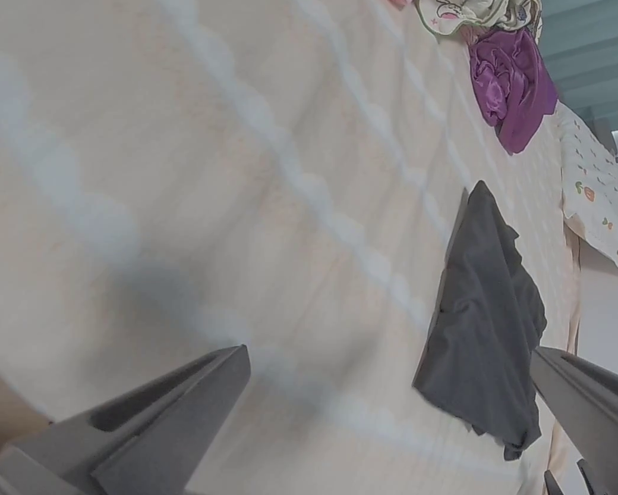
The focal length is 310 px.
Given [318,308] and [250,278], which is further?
[318,308]

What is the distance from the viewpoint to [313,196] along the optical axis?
15.4cm

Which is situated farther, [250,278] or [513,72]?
[513,72]

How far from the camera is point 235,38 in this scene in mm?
125

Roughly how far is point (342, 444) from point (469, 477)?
0.21 m

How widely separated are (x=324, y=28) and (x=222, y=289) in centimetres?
15.5

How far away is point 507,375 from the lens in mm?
253

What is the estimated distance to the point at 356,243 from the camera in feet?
0.56

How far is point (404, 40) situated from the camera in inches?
8.24

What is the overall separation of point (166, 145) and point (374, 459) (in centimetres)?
19.8

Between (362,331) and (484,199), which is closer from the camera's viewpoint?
(362,331)

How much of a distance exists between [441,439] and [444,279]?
132mm

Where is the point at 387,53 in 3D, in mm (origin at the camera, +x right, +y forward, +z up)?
(53, 195, 142)

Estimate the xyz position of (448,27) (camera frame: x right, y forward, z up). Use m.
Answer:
(0.128, 0.234, 0.217)

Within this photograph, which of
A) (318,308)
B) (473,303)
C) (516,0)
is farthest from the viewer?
(516,0)

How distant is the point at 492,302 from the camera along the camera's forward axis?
233 mm

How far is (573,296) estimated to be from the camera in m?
0.74

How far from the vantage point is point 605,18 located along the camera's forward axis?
0.71 m

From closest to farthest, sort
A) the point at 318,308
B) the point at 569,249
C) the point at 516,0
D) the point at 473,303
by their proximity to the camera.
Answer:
1. the point at 318,308
2. the point at 473,303
3. the point at 516,0
4. the point at 569,249

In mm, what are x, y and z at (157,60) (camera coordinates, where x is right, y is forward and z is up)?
(-63, 105, 69)

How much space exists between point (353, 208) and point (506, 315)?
0.20 metres

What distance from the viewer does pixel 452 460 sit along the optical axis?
22.8 cm

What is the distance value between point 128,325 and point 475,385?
22.5 centimetres
